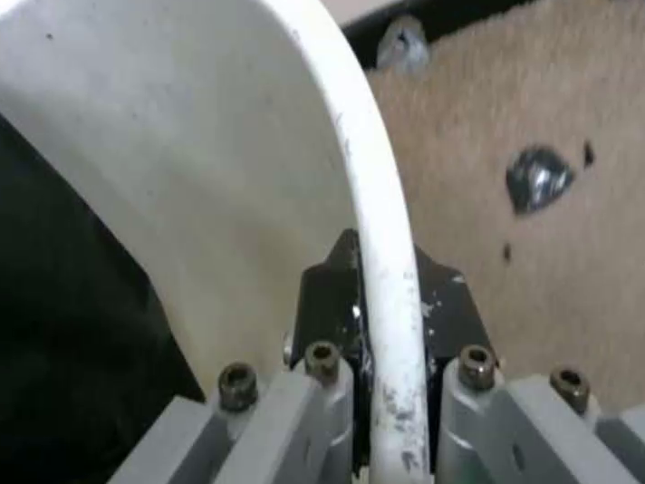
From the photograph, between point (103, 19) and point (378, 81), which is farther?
point (378, 81)

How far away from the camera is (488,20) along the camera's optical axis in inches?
18.60

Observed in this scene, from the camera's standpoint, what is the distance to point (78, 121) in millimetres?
219

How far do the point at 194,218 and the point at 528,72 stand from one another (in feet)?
1.20

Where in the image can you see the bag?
(9, 290)

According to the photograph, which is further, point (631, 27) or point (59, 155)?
point (631, 27)

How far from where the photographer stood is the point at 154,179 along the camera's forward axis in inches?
9.33

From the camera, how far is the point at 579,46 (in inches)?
16.89

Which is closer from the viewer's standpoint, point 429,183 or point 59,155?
point 59,155

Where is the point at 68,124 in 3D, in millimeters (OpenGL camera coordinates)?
(-124, 43, -220)

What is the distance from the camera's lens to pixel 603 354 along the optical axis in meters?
0.35

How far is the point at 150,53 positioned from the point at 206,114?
3.0 centimetres

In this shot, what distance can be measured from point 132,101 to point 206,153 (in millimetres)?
38

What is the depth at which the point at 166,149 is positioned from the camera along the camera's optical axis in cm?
22.7

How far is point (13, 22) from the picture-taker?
0.626 ft

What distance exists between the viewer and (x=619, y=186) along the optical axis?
0.38 metres

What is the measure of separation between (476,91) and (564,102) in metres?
0.09

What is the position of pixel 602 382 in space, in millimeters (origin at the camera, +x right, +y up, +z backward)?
(228, -86, -344)
